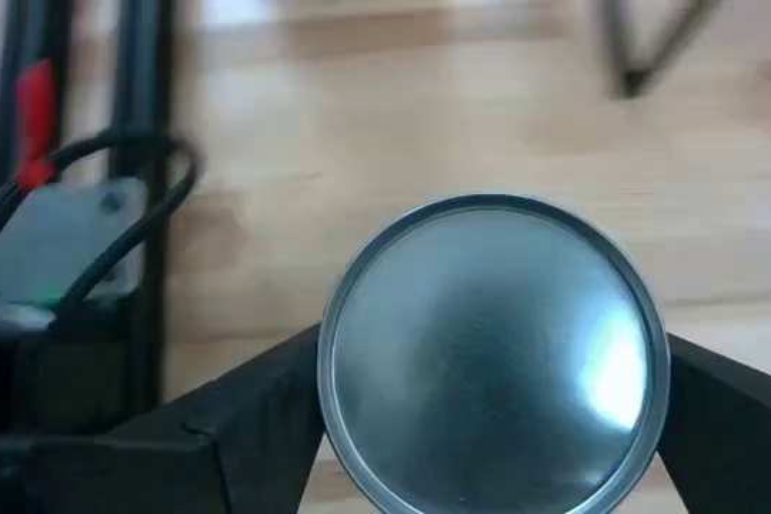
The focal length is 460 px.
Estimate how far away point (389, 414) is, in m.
0.083
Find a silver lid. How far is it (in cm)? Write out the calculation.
Location: (496, 350)
Edge pixels: (320, 352), (667, 355)
Apparent span = √((667 − 320)² + (355 − 352)²) = 347 px
Actual span ≈ 6.5 cm
Depth = focal length × actual span ÷ apparent span = 460 × 6.5 ÷ 347 = 8.6 cm
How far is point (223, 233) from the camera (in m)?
0.218
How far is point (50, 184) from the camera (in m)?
0.196
